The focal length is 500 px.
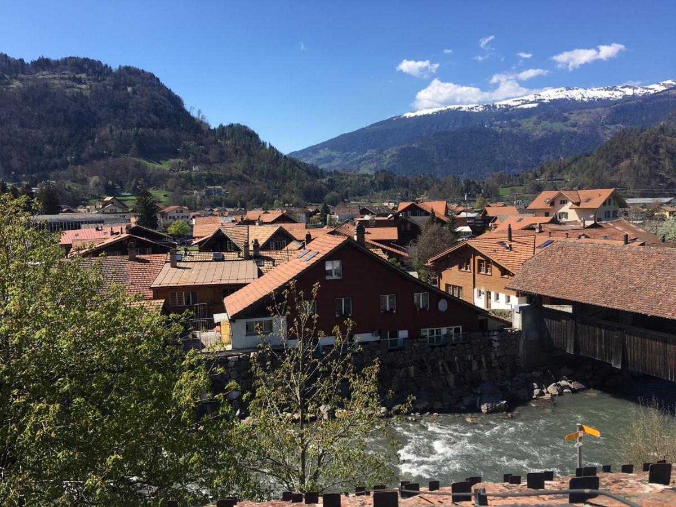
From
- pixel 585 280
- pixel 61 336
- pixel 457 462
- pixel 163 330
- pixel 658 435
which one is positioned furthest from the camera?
pixel 585 280

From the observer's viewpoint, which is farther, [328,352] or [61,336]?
[328,352]

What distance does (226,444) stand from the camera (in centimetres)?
1137

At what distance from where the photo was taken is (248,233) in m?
54.4

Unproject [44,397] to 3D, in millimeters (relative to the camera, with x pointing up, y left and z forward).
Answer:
(-2625, 5358, 9141)

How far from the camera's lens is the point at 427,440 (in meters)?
23.0

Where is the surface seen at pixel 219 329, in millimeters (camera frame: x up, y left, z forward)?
(-4607, 7210, 30469)

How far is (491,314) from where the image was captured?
1244 inches

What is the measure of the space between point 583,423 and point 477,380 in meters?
6.38

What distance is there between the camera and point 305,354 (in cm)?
2444

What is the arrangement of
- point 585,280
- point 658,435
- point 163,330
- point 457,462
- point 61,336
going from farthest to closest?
1. point 585,280
2. point 457,462
3. point 658,435
4. point 163,330
5. point 61,336

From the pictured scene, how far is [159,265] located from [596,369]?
97.9ft

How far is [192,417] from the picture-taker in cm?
1084

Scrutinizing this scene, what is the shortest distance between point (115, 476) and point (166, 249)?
46.4 metres

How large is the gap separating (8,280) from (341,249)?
19.0 meters

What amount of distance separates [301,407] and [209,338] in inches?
692

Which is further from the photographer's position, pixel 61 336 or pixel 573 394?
pixel 573 394

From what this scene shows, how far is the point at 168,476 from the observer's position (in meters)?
10.1

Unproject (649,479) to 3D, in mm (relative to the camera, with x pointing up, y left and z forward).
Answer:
(-3675, -5070, 8164)

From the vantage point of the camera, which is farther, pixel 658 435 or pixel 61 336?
pixel 658 435

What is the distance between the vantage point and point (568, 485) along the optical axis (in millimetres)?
7941

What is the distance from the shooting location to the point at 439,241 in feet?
172

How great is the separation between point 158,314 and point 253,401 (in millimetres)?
3512
